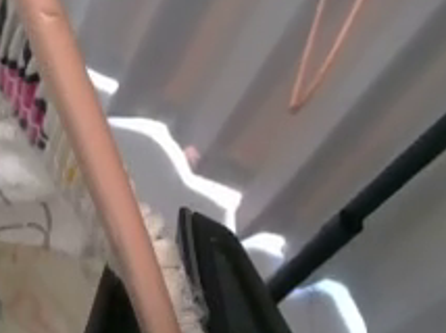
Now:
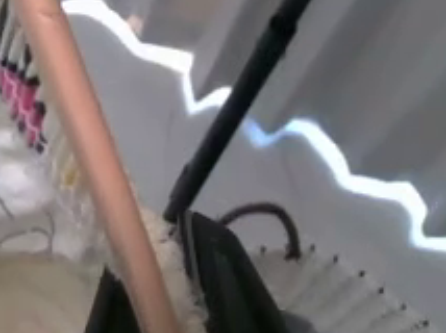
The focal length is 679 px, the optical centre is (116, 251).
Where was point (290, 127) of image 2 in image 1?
[321, 286]
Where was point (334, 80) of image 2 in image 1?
[371, 254]
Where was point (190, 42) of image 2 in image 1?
[241, 183]
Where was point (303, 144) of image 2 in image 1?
[329, 306]
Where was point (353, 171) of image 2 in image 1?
out of view
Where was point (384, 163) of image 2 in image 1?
out of view
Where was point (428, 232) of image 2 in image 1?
out of view
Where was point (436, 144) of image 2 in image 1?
out of view
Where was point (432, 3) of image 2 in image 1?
out of view
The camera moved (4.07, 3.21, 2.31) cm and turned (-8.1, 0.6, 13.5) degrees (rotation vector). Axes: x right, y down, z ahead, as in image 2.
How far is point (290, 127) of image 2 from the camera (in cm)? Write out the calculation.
In image 1: (321, 286)
Lens distortion: small
Corrected for the turn = (321, 286) rotated by (8.1, -0.6, -13.5) degrees = (306, 142)
Shift in x = 306 - 290 = 16 px
Pixels from centre = 306 - 116 = 190 px
Depth = (focal length * move right - pixels from centre * move ahead) / shift = (679 * 4.07 - 190 * 2.31) / 16 = (2763.53 - 438.9) / 16 = 2324.63 / 16 = 145.3 cm
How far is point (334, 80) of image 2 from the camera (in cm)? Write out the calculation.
In image 1: (371, 254)
Lens distortion: small
Corrected for the turn = (371, 254) rotated by (8.1, -0.6, -13.5) degrees = (349, 99)
Shift in y = 99 - 80 = 19 px
Pixels from centre = 99 - 251 = -152 px
Depth = (focal length * move down - pixels from centre * move ahead) / shift = (679 * 3.21 - (-152) * 2.31) / 19 = (2179.59 - (-351.12)) / 19 = 2530.71 / 19 = 133.2 cm
